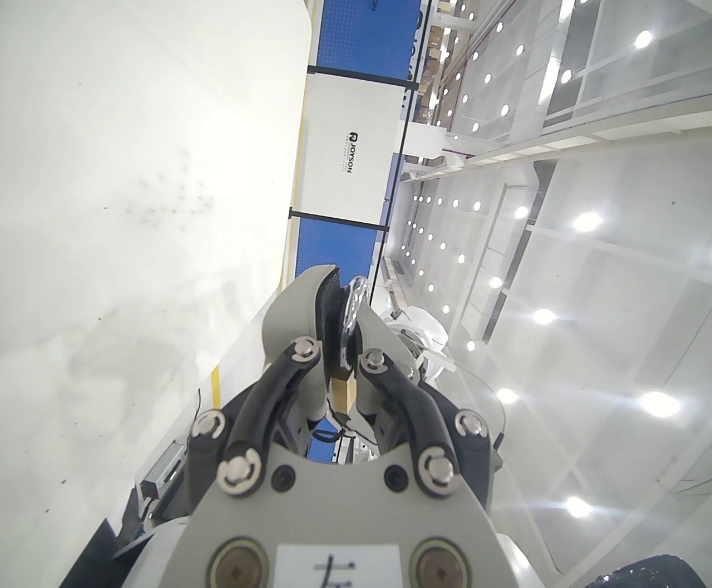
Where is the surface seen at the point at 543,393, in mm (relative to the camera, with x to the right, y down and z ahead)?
(5558, 2793, 7256)

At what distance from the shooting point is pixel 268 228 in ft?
1.810

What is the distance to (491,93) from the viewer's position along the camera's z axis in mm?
9710

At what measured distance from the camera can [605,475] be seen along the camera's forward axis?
18.363 ft

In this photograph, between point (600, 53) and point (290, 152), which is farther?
point (600, 53)

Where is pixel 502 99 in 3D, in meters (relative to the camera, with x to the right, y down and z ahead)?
(5.675, -7.111, 9.191)

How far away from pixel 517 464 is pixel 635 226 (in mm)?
6985

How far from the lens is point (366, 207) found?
3142 millimetres

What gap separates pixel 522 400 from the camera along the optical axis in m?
7.675

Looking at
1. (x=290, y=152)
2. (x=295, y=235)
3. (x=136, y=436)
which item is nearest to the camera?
(x=136, y=436)

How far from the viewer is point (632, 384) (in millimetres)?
5614

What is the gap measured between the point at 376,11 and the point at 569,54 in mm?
9306

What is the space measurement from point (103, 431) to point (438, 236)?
12.382 meters

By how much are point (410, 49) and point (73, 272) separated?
3.386 metres

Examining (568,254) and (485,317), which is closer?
(568,254)

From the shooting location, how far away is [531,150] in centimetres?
803.6

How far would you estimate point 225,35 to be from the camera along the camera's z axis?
0.805 ft
